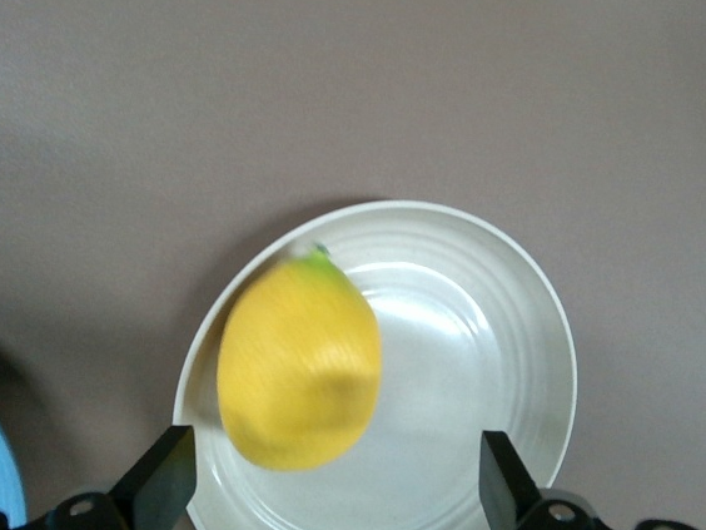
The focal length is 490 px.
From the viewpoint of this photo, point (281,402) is 0.17m away.
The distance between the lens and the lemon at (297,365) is 0.17m.
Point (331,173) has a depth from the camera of 0.23m.
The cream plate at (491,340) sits 0.25m from the camera.
